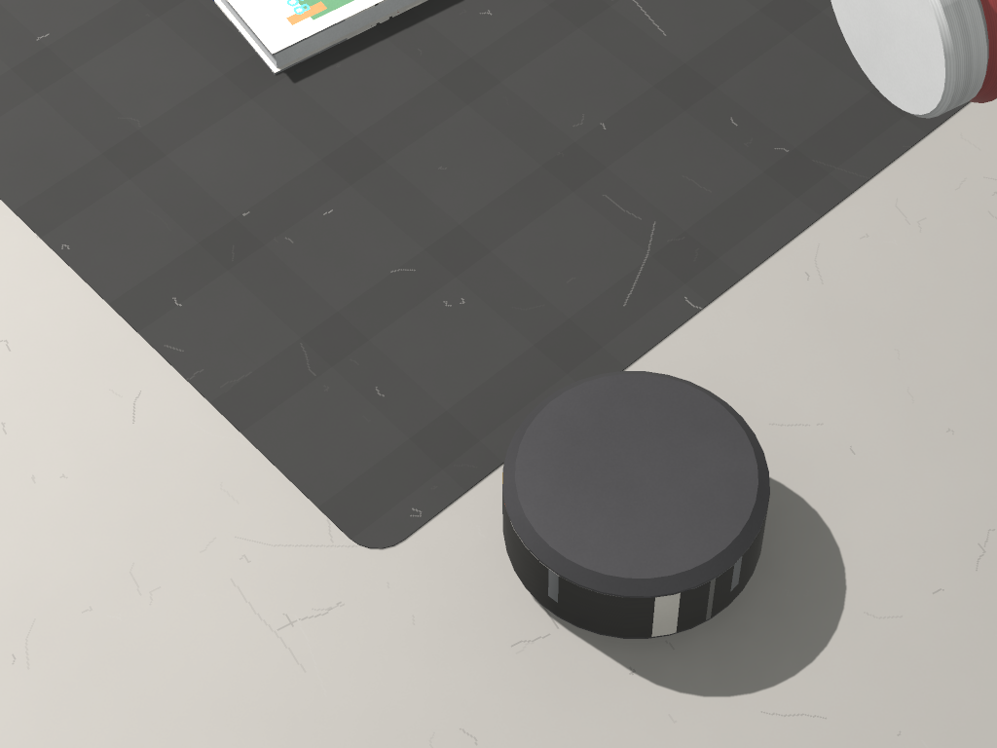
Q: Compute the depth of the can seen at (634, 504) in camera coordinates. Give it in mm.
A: approximately 741 mm
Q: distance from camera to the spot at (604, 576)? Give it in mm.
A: approximately 726 mm
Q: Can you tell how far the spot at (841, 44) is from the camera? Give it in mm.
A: approximately 899 mm
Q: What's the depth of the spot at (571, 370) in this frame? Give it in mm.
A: approximately 813 mm
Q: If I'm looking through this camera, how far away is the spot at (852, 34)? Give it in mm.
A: approximately 720 mm
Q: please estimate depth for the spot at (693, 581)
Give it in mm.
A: approximately 728 mm
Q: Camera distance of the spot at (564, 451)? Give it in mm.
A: approximately 752 mm
